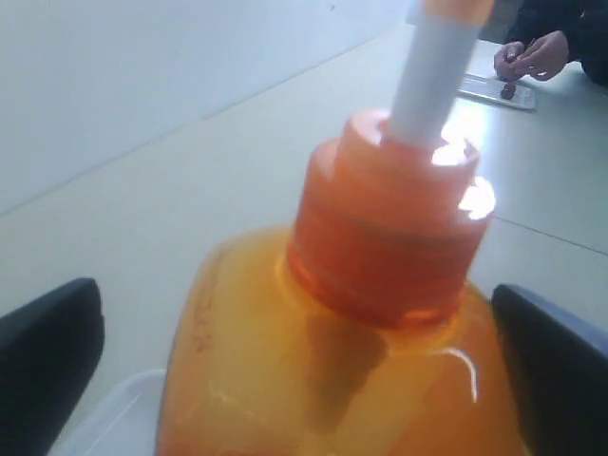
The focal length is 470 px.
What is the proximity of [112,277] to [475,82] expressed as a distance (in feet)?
2.936

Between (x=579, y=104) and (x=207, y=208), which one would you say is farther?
(x=579, y=104)

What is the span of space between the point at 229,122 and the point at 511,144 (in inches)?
17.36

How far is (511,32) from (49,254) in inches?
44.95

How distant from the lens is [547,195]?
1.985ft

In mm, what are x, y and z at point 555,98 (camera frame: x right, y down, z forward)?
(532, -228, 993)

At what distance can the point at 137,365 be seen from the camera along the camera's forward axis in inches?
12.59

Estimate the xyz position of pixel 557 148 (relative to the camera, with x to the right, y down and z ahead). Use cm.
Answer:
(40.4, -9.3, 74.9)

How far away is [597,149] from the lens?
0.766 metres

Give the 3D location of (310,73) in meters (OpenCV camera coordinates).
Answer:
(0.016, -0.268, 0.942)

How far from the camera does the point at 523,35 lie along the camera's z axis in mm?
1137

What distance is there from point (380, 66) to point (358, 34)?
12.6cm

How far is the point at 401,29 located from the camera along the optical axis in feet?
4.777

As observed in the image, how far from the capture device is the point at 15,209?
1.471ft

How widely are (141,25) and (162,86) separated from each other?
0.275ft

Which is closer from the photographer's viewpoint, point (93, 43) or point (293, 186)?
point (93, 43)

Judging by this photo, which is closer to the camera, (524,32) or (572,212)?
(572,212)

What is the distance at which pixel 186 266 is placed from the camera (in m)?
0.409

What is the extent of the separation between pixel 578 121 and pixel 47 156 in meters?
0.876

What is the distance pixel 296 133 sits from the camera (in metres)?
0.681

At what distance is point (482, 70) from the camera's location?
1.123m

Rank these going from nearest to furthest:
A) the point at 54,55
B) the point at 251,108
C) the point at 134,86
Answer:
the point at 54,55
the point at 134,86
the point at 251,108

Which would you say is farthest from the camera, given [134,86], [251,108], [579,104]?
[579,104]
